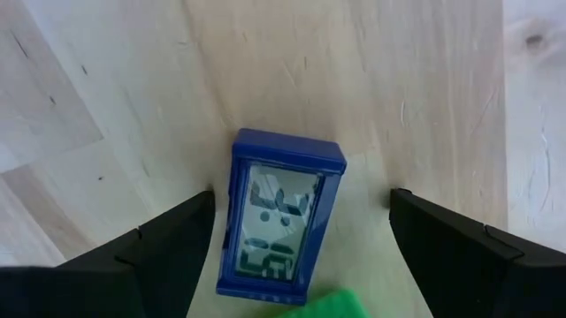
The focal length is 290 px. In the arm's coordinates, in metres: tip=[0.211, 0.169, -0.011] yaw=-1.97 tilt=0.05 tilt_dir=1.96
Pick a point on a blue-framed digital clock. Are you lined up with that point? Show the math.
Blue-framed digital clock: pixel (278, 216)
Spot straight below the gripper: (309, 206)
Offset right in the picture ≈ -0.012 m
Offset up in the picture ≈ 0.000 m
Picture right, in the arm's axes = (cos(yaw), sin(yaw)) = (cos(-1.97), sin(-1.97)) = (-0.389, -0.921)
Picture up, in the arm's axes = (-sin(yaw), cos(yaw)) = (0.921, -0.389)
Move = offset right × picture right + offset up × picture up = -0.012 × (-0.389, -0.921) + 0.000 × (0.921, -0.389) = (0.005, 0.011) m
Target = tip + move = (0.211, 0.169) + (0.005, 0.011) = (0.216, 0.180) m
Length of the move = √(0.005² + 0.011²) = 0.012 m
Lined up (within 0.02 m)? 0.012 < 0.02, so yes
